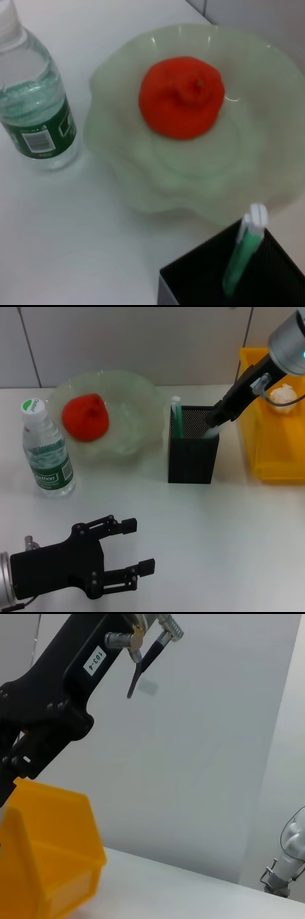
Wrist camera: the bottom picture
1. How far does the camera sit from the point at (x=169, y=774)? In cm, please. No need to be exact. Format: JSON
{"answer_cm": 84}
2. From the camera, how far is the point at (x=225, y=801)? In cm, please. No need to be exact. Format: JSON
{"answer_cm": 83}
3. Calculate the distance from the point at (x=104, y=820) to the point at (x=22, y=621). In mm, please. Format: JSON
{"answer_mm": 346}
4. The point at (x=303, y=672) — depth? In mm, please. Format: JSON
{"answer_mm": 2439}
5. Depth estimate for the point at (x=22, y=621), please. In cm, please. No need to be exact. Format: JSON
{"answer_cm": 83}
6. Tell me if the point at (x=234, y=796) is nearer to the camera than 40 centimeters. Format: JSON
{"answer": false}
